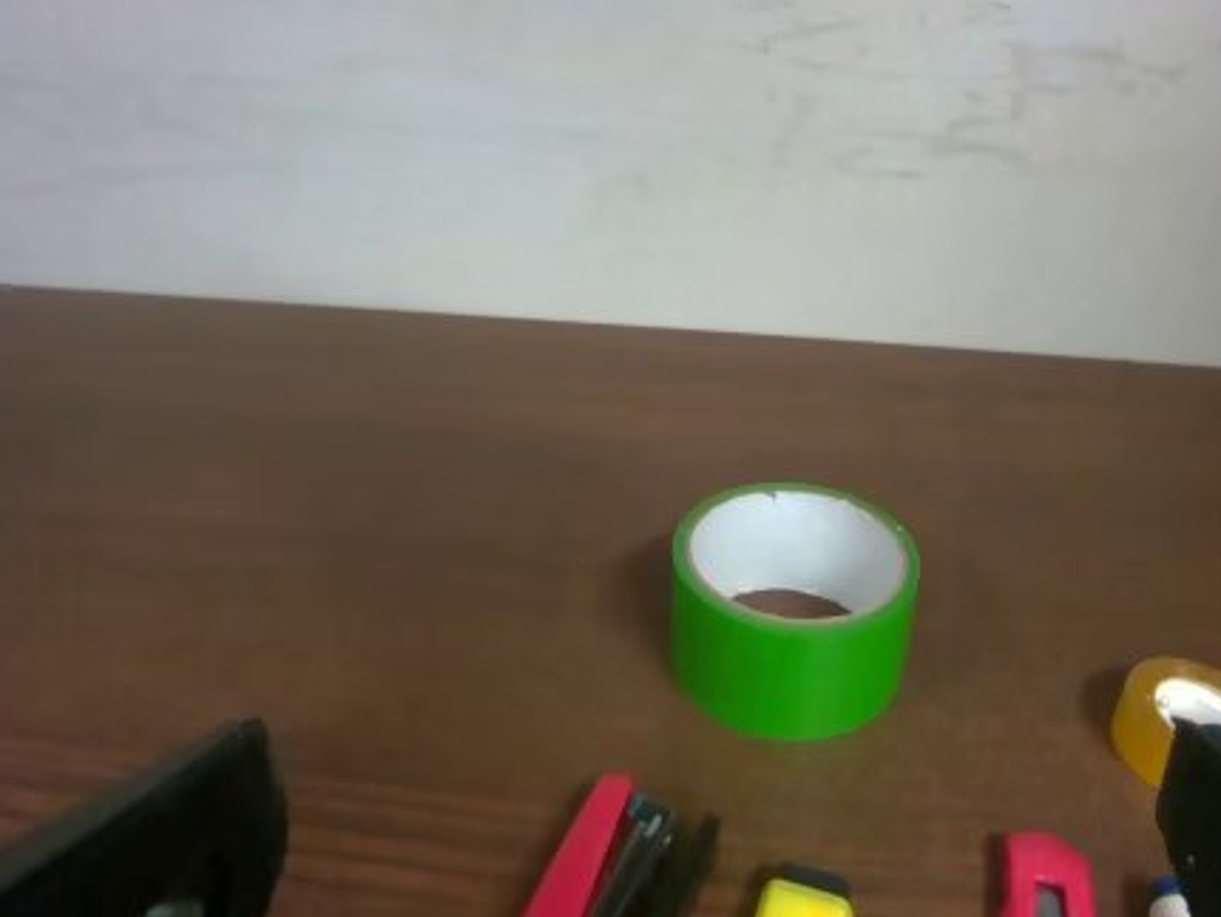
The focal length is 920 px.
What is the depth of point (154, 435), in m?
0.47
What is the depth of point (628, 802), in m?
0.27
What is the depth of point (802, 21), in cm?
54.1
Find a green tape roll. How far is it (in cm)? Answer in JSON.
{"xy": [790, 677], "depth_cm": 30.3}
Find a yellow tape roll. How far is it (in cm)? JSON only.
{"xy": [1176, 688], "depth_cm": 32.5}
